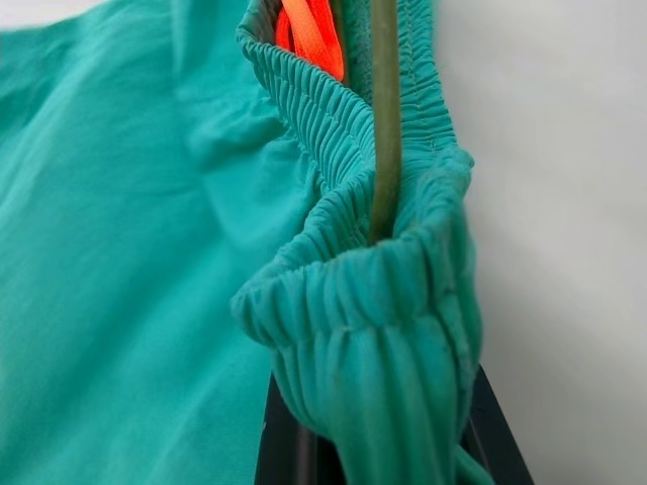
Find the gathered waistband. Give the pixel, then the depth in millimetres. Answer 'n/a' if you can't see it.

[344, 112], 103 mm

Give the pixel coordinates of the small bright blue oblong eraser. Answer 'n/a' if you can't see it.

n/a

